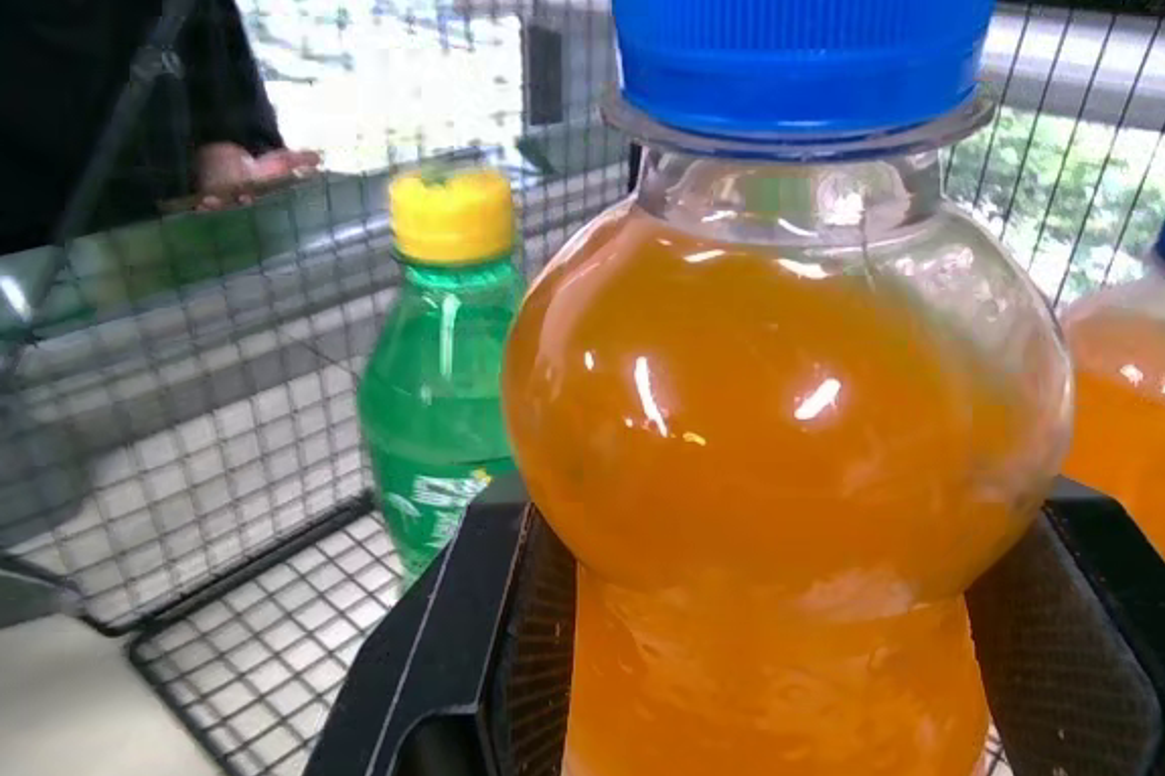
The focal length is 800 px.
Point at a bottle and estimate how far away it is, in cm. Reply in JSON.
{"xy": [791, 385], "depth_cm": 6.4}
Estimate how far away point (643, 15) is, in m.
0.061
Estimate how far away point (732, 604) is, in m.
0.071
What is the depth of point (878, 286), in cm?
6.7
